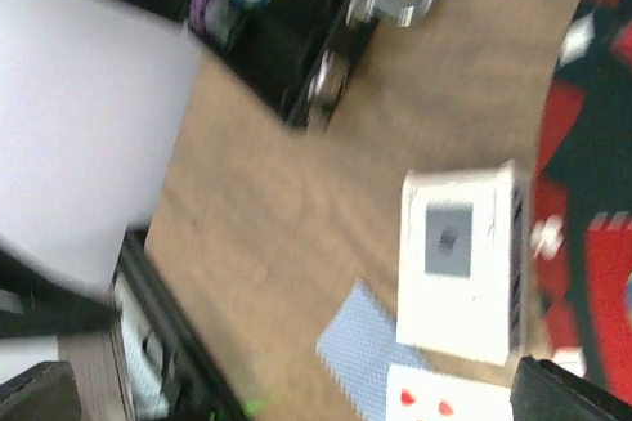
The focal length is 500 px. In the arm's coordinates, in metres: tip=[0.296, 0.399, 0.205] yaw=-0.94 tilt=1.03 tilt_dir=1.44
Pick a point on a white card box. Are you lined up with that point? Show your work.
White card box: pixel (464, 224)
Spot straight below the gripper: (628, 345)
Offset right in the picture ≈ -0.062 m
Offset up in the picture ≈ 0.058 m
Picture right, in the arm's axes = (cos(yaw), sin(yaw)) = (cos(-0.94), sin(-0.94)) = (0.590, -0.808)
Picture up, in the arm's axes = (-sin(yaw), cos(yaw)) = (0.808, 0.590)
Move = offset right × picture right + offset up × picture up = -0.062 × (0.590, -0.808) + 0.058 × (0.808, 0.590) = (0.010, 0.084) m
New position = tip + move = (0.296, 0.399) + (0.010, 0.084) = (0.306, 0.483) m
Distance to move = √(0.010² + 0.084²) = 0.085 m
Lined up (within 0.02 m)? 0.085 ≥ 0.02, so no
